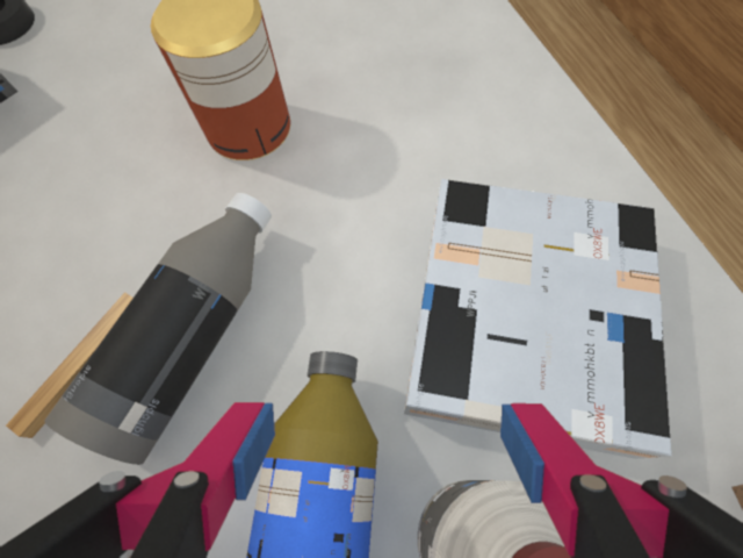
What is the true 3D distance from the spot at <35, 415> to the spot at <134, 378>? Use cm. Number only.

9.6

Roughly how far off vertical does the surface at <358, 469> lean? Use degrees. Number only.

43

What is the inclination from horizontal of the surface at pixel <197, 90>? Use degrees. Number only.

90

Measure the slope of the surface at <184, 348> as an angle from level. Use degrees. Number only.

54

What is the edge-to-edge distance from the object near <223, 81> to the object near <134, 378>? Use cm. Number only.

5.6

